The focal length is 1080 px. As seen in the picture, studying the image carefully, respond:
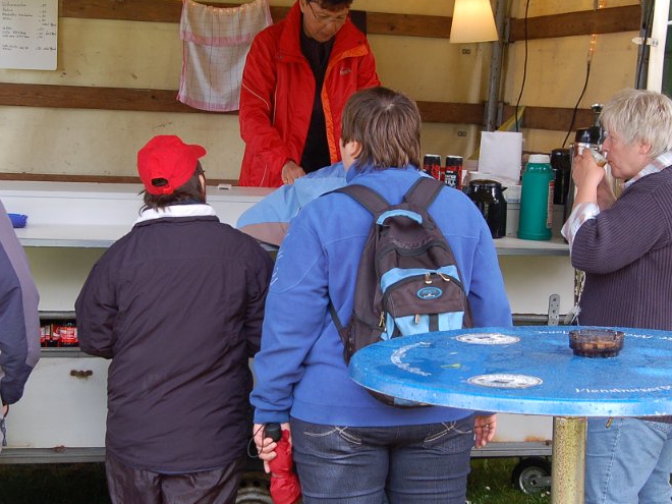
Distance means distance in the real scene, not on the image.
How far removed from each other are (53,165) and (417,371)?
4.40 meters

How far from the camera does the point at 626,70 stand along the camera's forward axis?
468cm

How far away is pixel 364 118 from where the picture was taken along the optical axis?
9.33ft

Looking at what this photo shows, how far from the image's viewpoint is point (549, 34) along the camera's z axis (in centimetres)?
566

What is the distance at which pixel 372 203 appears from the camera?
272 cm

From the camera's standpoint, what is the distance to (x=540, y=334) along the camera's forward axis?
2.68 metres

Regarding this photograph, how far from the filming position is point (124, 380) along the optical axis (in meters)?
3.17

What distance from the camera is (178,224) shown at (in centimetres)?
315

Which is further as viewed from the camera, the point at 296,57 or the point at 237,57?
the point at 237,57

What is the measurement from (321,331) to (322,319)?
0.04m

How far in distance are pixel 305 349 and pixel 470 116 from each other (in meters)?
4.02

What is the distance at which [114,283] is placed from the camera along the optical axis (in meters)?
3.14

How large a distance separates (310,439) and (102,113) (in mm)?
3859

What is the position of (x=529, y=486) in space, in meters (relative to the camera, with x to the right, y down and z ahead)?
(0.94, 1.13, 5.32)

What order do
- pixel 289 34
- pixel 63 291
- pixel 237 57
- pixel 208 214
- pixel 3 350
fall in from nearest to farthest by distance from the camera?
pixel 3 350, pixel 208 214, pixel 63 291, pixel 289 34, pixel 237 57

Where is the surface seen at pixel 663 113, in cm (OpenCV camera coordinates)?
(93, -39, 311)

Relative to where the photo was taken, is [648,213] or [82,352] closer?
[648,213]

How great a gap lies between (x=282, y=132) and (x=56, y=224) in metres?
1.41

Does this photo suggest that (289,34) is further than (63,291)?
Yes

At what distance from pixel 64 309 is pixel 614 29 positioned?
2689 mm

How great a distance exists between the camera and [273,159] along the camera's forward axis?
4.97 m

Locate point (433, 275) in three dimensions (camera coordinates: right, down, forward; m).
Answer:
(0.23, 0.06, 2.61)

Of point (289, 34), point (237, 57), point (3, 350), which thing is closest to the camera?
point (3, 350)
